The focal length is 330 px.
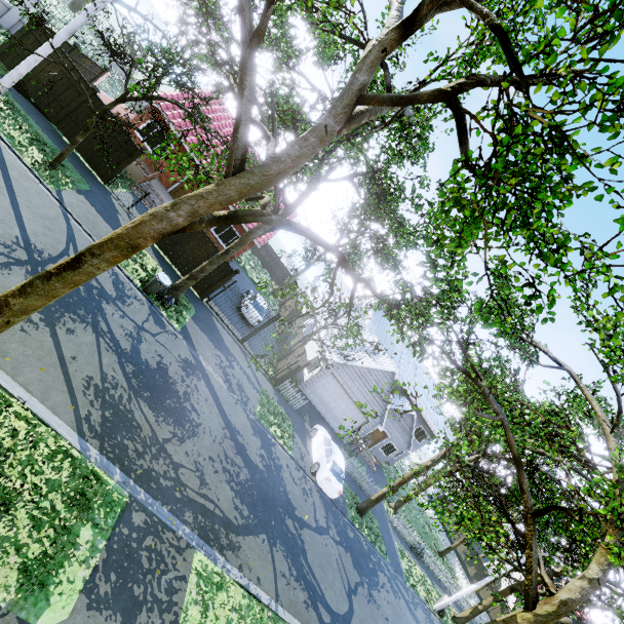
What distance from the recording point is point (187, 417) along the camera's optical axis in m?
11.3

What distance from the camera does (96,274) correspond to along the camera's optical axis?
17.4 ft

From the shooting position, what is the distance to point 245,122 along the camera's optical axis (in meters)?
5.28

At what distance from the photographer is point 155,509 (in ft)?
26.8

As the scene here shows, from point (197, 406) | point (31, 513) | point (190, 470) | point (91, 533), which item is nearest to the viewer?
point (31, 513)

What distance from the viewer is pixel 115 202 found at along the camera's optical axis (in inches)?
625

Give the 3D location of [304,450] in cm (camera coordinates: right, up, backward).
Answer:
(-42, -768, -1836)

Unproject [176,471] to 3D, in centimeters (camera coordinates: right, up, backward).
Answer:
(-386, -453, -944)

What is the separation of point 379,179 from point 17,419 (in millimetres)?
14439

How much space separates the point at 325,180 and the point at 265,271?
2529 cm

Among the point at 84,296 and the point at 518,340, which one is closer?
the point at 84,296

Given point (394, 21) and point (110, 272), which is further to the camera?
point (110, 272)

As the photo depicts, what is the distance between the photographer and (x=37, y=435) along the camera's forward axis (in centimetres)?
679

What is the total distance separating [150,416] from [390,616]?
15.5 m

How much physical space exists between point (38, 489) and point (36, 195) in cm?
981

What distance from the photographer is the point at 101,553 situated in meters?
6.46

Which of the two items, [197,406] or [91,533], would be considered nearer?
[91,533]

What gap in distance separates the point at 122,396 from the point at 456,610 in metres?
32.0

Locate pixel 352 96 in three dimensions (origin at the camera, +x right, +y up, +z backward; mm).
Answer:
(668, 3529, -5351)

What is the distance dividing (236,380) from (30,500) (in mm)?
10264

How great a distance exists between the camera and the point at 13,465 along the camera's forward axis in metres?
6.10

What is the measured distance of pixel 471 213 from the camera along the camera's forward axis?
5.19 metres

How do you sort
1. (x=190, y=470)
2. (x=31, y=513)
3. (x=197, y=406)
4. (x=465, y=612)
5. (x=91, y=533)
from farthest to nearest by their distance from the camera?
1. (x=465, y=612)
2. (x=197, y=406)
3. (x=190, y=470)
4. (x=91, y=533)
5. (x=31, y=513)
